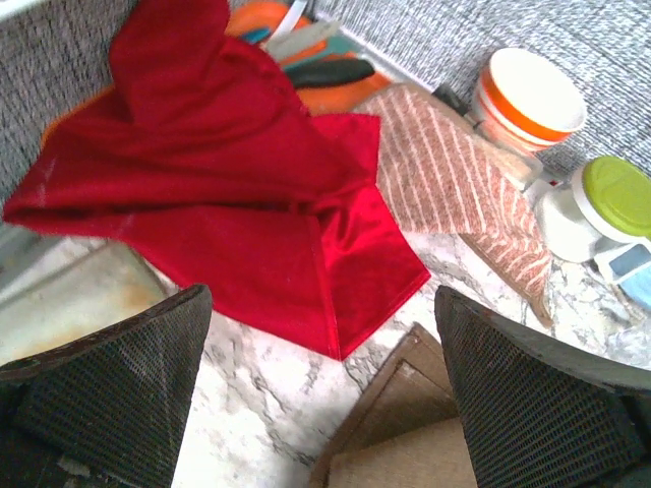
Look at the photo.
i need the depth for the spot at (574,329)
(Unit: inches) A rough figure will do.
Looks like 15 in.
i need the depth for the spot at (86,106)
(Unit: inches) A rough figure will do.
Looks like 13 in.
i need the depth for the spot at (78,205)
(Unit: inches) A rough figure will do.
Looks like 10 in.
